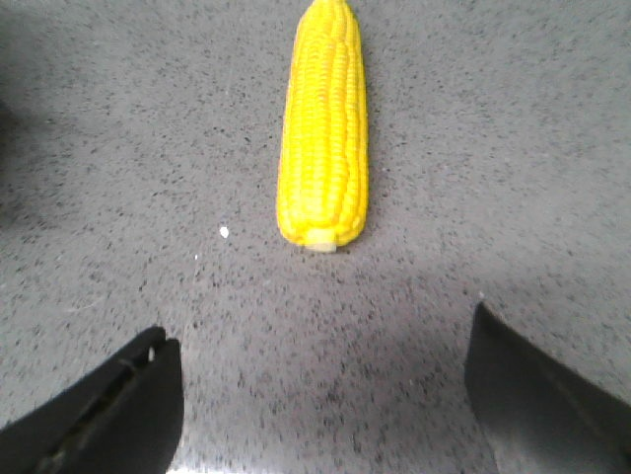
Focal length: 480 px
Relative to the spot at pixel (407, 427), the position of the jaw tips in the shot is higher.
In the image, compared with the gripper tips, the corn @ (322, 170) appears higher.
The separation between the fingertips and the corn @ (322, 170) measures 148 millimeters.
